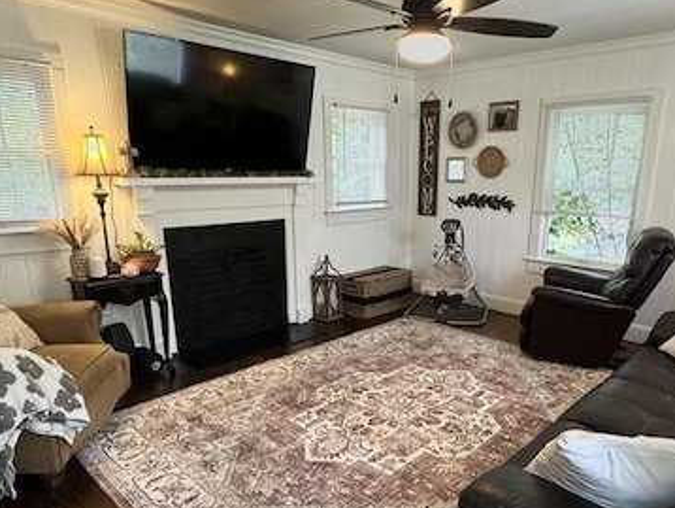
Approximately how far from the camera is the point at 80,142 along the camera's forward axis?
11.2ft

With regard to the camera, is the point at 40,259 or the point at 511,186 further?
the point at 511,186

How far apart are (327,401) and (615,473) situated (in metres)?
2.08

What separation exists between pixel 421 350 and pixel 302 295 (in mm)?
1406

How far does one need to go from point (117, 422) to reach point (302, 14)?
284cm

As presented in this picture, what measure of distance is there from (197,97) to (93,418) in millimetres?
2280

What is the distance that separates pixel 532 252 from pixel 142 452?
3.77 meters

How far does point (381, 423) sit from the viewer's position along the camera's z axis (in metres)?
2.70

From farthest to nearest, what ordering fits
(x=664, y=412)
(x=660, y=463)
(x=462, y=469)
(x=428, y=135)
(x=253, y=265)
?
(x=428, y=135), (x=253, y=265), (x=462, y=469), (x=664, y=412), (x=660, y=463)

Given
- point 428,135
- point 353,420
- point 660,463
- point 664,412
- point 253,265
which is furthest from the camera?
point 428,135

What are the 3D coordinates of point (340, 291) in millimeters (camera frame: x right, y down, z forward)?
(52, 403, 4887)

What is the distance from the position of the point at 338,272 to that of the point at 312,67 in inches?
75.6

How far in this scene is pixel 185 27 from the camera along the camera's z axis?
3.83 meters

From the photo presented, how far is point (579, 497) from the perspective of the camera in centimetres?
115

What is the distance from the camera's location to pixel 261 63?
13.2 feet

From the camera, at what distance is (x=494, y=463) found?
2290 millimetres

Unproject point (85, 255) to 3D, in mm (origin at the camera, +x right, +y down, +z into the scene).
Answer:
(-1572, 42, 3319)

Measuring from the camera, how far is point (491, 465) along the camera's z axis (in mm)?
2269

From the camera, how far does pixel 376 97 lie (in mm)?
5212

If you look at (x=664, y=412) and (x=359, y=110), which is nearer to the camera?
(x=664, y=412)

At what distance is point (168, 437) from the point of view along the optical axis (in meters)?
2.66

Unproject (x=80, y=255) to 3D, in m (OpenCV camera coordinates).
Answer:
(-1.59, 0.04, 3.29)

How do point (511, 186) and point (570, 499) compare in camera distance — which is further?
point (511, 186)
